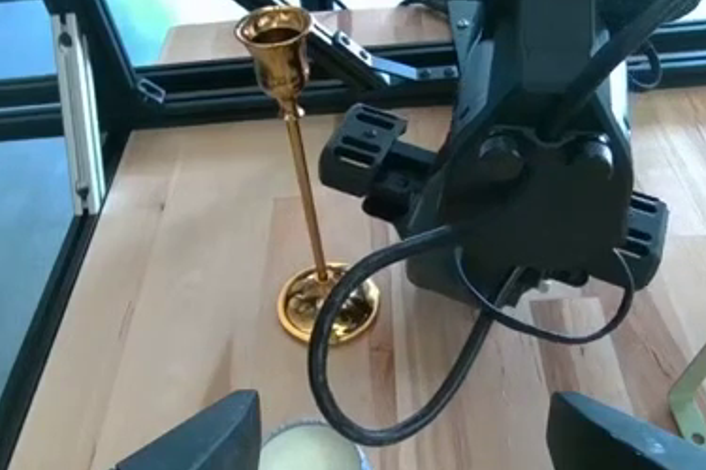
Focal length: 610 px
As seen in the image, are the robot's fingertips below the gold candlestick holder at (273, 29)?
yes
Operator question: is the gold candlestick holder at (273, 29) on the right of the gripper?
no
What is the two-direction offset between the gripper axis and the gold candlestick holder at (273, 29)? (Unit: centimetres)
left: 5 centimetres, up: 8 centimetres
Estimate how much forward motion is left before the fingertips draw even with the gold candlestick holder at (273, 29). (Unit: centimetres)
19 centimetres
